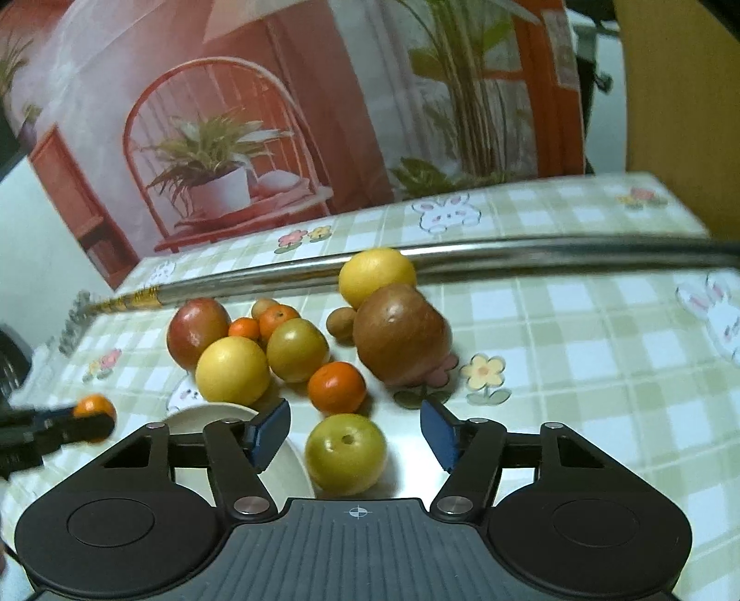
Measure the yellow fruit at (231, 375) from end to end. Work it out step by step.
Actual size ≈ 4.8 cm
Edge pixels: (229, 402), (236, 336)
Apparent size = √((236 − 229)² + (402 − 336)²) = 66 px
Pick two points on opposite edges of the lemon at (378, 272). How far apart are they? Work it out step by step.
Actual size ≈ 5.9 cm
Edge pixels: (339, 288), (409, 260)
Apparent size = √((409 − 339)² + (288 − 260)²) = 75 px
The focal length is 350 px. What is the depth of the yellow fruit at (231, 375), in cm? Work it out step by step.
Distance = focal length × actual size ÷ apparent size = 350 × 4.8 ÷ 66 = 25.5 cm
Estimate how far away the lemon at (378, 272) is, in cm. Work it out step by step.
Distance = focal length × actual size ÷ apparent size = 350 × 5.9 ÷ 75 = 27.5 cm
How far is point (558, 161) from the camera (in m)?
0.497
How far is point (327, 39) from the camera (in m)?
0.409
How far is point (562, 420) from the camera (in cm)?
17.5
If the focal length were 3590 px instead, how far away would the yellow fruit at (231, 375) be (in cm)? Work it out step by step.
Distance = focal length × actual size ÷ apparent size = 3590 × 4.8 ÷ 66 = 261.1 cm
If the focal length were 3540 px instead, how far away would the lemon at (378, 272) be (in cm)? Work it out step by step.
Distance = focal length × actual size ÷ apparent size = 3540 × 5.9 ÷ 75 = 278.5 cm
